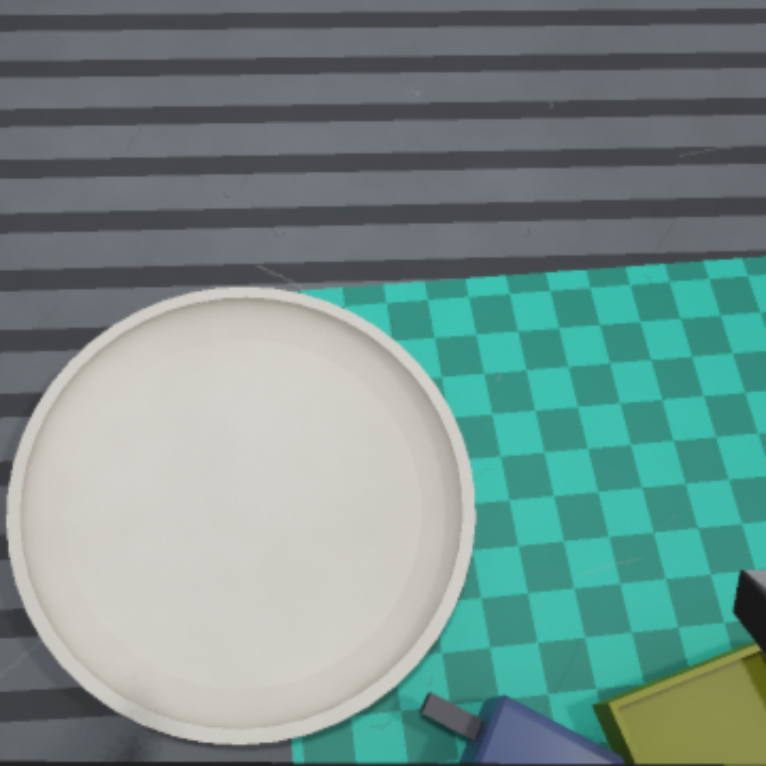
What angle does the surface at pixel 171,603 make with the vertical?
90°
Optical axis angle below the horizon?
66°
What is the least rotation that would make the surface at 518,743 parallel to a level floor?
0°
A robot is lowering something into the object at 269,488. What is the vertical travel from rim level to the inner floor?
1 centimeter
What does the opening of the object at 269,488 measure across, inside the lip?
13 centimeters
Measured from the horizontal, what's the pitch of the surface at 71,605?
27°
